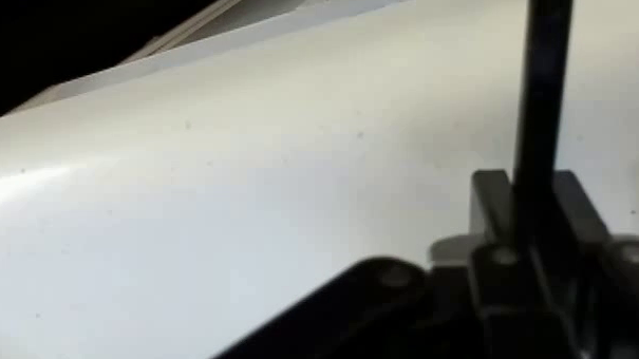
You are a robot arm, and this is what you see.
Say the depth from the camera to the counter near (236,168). 20 cm
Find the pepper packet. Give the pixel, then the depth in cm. Pepper packet not found
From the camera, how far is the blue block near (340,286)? No blue block visible
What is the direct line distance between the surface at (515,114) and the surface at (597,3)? 3 cm
